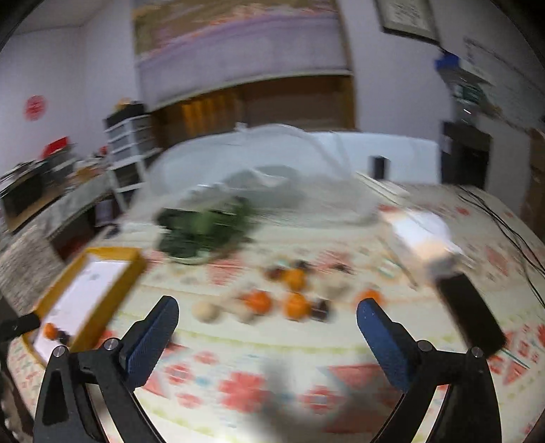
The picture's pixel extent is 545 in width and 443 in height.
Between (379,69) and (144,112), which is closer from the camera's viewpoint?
(379,69)

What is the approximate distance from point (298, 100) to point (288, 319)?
1.436 m

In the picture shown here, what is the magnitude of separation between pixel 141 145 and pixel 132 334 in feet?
5.483

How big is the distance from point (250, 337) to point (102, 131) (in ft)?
7.386

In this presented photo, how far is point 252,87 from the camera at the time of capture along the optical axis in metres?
1.314

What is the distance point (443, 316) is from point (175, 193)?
69.9 centimetres

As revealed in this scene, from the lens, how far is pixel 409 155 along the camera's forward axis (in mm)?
787

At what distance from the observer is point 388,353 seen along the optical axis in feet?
0.219

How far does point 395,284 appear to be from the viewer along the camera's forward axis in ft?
0.921

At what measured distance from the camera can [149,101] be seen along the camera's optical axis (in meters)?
1.309

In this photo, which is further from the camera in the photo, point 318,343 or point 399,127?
point 399,127

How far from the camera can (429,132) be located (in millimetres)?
1138

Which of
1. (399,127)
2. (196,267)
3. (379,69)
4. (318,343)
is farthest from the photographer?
(399,127)

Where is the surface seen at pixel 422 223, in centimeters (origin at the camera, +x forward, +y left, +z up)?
(30.1, -25.2, 0.2)

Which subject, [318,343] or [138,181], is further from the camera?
[138,181]

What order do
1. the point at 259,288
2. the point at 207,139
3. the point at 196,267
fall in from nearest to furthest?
the point at 259,288 → the point at 196,267 → the point at 207,139

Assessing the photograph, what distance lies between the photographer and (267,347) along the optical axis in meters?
0.227

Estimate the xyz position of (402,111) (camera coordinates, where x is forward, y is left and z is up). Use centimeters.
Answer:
(112.3, -86.3, 74.9)

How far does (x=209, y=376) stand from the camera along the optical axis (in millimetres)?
195

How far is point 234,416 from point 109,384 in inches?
7.37

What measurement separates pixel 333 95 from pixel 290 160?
1125 mm

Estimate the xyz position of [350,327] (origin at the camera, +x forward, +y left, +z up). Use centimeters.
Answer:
(23.5, -9.8, -13.0)

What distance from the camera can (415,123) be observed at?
1.138 meters
